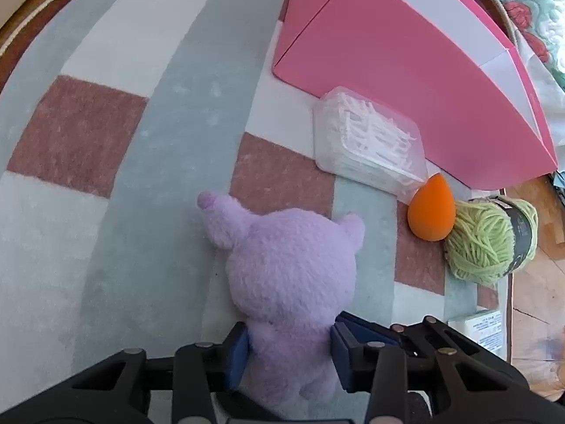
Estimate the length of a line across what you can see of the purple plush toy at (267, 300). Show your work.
Real size ≈ 9.0 cm
Edges: (252, 398), (282, 210)
Apparent size = √((282 - 252)² + (398 - 210)²) = 190 px
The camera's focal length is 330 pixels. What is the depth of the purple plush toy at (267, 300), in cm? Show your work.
Depth = focal length × real size / apparent size = 330 × 9.0 / 190 = 15.6 cm
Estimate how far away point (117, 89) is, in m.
0.157
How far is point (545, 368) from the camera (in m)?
0.419
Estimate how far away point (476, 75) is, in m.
0.173
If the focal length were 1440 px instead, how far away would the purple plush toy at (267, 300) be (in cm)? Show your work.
Depth = focal length × real size / apparent size = 1440 × 9.0 / 190 = 68.2 cm
